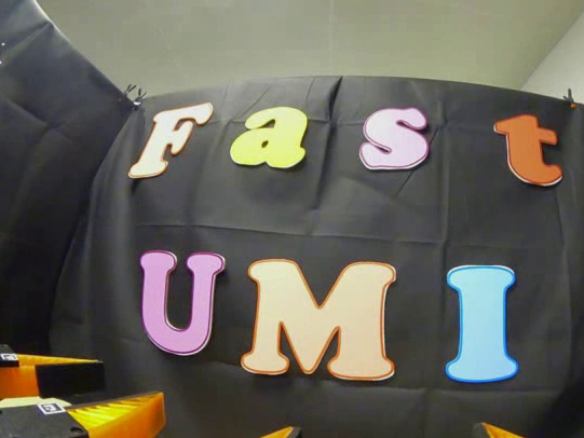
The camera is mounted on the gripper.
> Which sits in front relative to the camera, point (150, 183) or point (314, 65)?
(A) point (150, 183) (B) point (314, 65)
A
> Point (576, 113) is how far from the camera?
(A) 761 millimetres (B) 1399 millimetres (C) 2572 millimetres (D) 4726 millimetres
A
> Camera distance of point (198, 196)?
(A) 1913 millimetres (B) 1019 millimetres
B
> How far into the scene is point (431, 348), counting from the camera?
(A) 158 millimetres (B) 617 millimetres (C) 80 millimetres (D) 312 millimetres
B
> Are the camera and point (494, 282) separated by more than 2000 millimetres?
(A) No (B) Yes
A
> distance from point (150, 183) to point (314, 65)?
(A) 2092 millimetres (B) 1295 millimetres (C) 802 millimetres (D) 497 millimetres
A
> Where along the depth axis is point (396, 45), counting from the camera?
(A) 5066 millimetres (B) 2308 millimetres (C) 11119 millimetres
B
